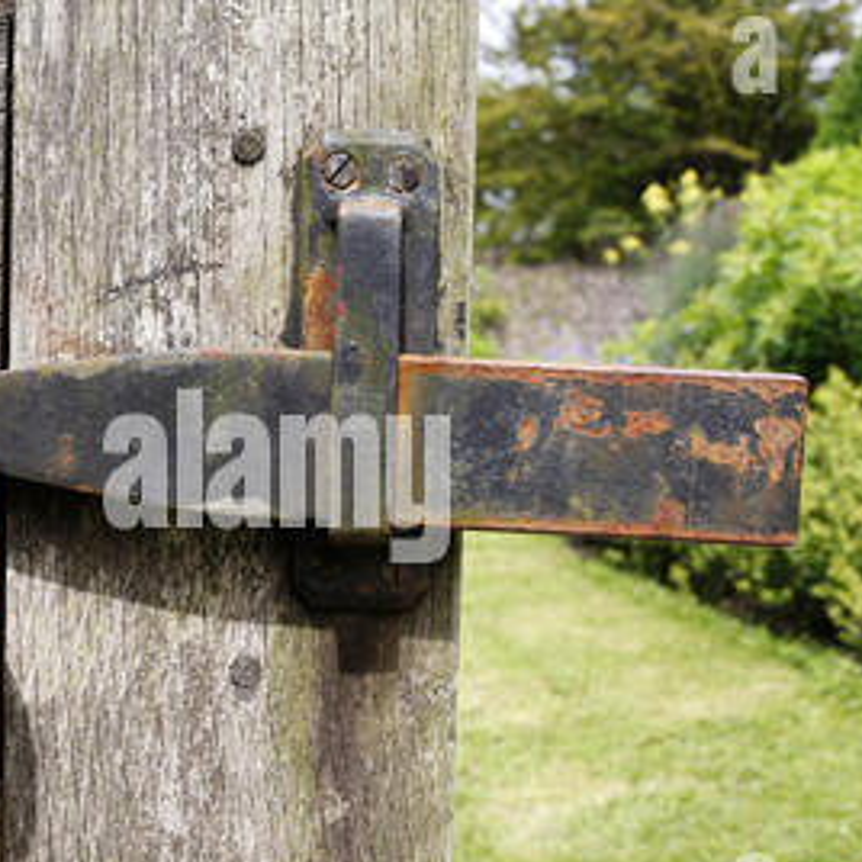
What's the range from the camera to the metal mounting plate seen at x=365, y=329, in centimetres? 36.6 cm.
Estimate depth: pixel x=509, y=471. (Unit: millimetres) 370 mm.
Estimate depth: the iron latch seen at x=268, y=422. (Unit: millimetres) 371 mm.
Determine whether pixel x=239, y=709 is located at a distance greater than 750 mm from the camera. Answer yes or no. No.
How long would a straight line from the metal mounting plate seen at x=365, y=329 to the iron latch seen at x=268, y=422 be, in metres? 0.029 m.
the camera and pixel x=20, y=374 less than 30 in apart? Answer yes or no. Yes.
